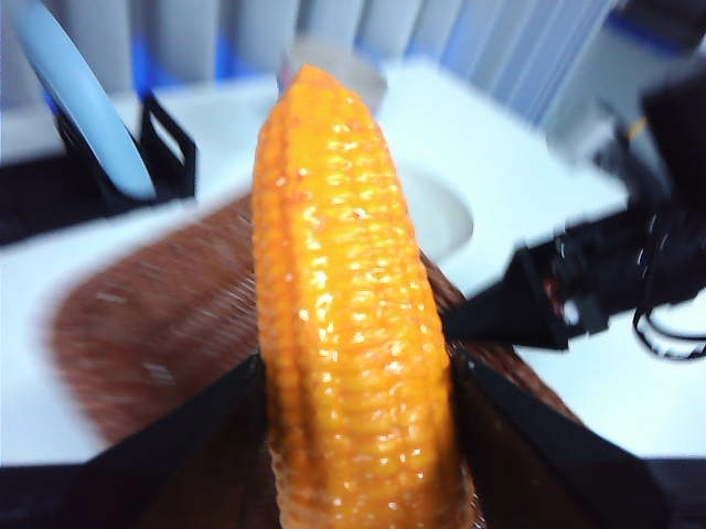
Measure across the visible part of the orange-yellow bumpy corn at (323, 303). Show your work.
True size ≈ 4.3 cm
Edge pixels: (259, 312), (431, 290)
Apparent size = √((431 - 259)² + (312 - 290)²) = 173 px
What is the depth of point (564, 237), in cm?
27.4
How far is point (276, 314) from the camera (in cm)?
11.4
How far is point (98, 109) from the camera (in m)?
0.416
